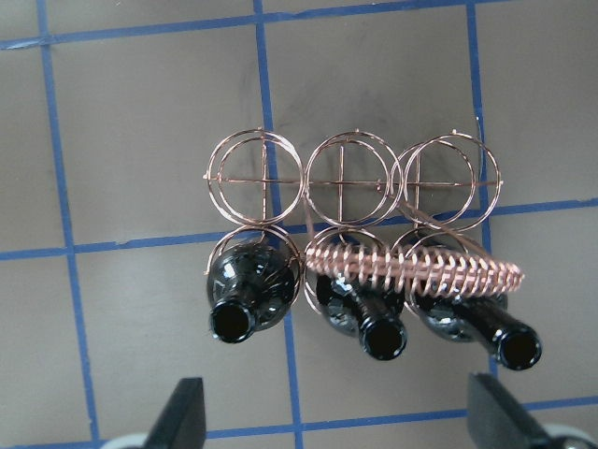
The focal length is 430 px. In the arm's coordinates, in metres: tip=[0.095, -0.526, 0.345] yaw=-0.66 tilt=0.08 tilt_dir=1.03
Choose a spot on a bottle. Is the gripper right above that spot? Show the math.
Bottle: pixel (249, 276)
Going straight down, the gripper lands at: (318, 289)
Gap right in the image ~ -0.049 m
Gap up in the image ~ 0.021 m
Image right, in the arm's axes = (cos(yaw), sin(yaw)) = (cos(-0.66), sin(-0.66)) = (0.790, -0.613)
Image up, in the arm's axes = (-sin(yaw), cos(yaw)) = (0.613, 0.790)
Move = gap right * image right + gap up * image up = -0.049 * (0.790, -0.613) + 0.021 * (0.613, 0.790) = (-0.026, 0.047) m
Target = tip + move = (0.095, -0.526) + (-0.026, 0.047) = (0.069, -0.479) m
Length of the move = sqrt((-0.026)**2 + 0.047**2) = 0.054 m
Lined up (within 0.02 m)? 0.054 >= 0.02, so no
